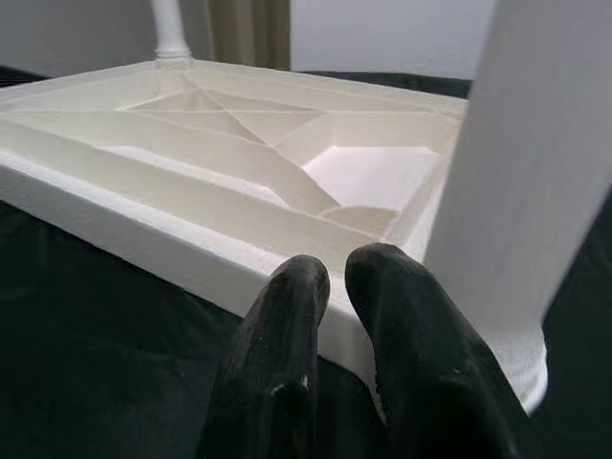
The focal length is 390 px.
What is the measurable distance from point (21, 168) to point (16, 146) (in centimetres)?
2.7

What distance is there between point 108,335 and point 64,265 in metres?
0.062

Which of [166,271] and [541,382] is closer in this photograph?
[541,382]

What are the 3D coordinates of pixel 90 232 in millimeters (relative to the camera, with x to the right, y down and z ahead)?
(-109, 4, 192)

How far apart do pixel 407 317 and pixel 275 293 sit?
0.025 meters

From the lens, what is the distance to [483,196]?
92 mm

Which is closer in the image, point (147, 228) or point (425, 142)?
point (147, 228)

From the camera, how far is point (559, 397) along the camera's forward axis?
122 millimetres

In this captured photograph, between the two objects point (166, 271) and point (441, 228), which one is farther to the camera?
point (166, 271)

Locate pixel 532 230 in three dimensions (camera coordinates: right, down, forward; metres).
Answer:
(0.054, 0.002, 0.092)

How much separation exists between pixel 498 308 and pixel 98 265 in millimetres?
177

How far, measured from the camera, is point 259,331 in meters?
0.066

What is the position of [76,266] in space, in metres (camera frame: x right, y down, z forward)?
(-0.115, 0.021, 0.190)

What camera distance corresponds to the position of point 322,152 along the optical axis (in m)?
0.279

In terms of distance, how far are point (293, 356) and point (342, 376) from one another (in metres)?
0.081

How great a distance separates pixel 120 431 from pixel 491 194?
127 mm

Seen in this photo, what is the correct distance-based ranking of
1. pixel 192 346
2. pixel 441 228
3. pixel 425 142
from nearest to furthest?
pixel 441 228
pixel 192 346
pixel 425 142

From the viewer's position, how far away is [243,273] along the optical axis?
145 millimetres

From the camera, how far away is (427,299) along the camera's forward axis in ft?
0.228

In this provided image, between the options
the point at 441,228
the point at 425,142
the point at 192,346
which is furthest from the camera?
the point at 425,142

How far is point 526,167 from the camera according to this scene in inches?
3.37

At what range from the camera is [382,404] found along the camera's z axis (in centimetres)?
7.2

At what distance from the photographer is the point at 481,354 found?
6.1cm
